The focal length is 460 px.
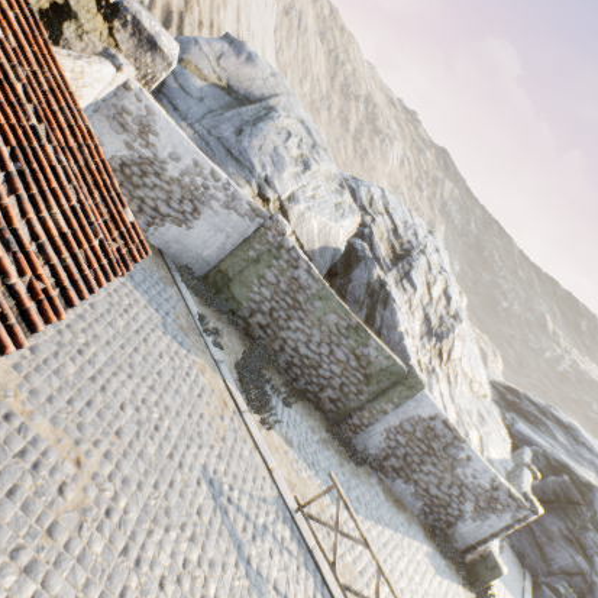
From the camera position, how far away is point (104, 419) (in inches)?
312

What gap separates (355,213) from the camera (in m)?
18.2

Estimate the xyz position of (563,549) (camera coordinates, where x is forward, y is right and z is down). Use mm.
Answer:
(22745, 11723, 10981)

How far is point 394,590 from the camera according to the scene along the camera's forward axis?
9.73m

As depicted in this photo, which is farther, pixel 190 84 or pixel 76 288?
pixel 190 84

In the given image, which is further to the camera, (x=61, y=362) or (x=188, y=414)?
(x=188, y=414)

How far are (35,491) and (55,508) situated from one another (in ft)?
1.18

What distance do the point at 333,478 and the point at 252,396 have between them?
2974mm

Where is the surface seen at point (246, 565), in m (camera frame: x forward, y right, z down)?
(8.66, -0.95, 4.61)

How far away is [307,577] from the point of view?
9.85m

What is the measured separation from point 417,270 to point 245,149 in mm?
11694

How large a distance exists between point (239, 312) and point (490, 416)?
1842 cm

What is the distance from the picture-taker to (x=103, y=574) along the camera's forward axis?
6392mm

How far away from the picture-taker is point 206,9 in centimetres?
3034

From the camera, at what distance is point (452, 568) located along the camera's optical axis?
52.9ft

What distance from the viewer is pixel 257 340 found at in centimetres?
1454

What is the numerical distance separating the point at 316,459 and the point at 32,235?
1081cm

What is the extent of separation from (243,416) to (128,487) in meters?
4.16

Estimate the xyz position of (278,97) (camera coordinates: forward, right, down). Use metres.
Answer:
(17.97, -0.85, -8.20)

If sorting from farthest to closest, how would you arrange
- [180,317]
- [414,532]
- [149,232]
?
[414,532] > [149,232] > [180,317]

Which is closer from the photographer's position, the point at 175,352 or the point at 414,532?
the point at 175,352

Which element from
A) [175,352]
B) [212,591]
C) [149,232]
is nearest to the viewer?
[212,591]

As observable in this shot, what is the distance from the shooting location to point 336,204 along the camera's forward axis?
17315 mm
